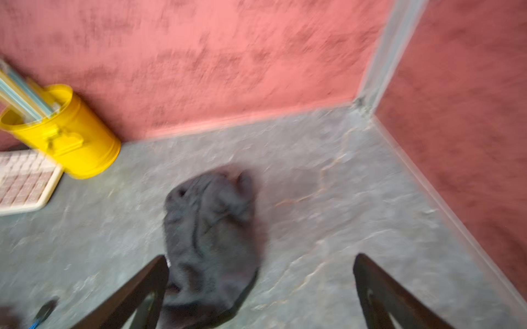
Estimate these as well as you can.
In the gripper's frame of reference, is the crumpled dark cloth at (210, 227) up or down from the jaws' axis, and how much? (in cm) 9.0 centimeters down.
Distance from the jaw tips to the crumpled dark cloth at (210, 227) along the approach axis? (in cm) Around 11.7 centimeters.
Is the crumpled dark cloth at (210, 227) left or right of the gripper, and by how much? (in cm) 6.6 centimeters to the left.
